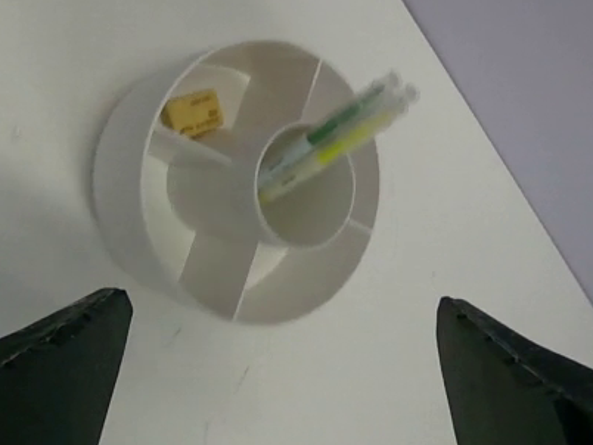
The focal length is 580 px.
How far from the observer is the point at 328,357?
457 mm

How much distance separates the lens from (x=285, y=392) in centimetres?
43.2

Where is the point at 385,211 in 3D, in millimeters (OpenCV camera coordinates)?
(75, -9, 485)

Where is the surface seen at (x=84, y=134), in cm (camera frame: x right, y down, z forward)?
(-12.1, -5.0, 33.3)

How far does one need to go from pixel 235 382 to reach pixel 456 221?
0.26 metres

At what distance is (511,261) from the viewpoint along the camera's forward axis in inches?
23.71

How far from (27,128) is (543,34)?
0.36 metres

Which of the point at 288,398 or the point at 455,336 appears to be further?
the point at 288,398

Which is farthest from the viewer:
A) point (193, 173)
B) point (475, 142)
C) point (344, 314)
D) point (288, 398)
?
point (475, 142)

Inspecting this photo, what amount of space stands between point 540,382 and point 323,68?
253 millimetres

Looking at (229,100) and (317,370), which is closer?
(229,100)

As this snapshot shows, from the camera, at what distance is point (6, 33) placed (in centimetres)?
30.6

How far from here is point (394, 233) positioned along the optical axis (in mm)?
493

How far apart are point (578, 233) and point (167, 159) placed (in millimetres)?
478

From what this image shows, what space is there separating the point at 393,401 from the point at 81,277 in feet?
0.98

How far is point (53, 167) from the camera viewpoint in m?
0.32

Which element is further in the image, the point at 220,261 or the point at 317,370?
the point at 317,370

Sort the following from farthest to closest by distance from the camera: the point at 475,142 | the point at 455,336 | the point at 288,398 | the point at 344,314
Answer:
1. the point at 475,142
2. the point at 344,314
3. the point at 288,398
4. the point at 455,336

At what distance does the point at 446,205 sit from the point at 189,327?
271 millimetres

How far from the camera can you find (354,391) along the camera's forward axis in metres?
0.48

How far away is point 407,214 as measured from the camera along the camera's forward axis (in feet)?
1.65

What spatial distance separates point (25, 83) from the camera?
0.31 m

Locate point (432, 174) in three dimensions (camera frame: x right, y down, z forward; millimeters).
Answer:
(122, -43, 518)
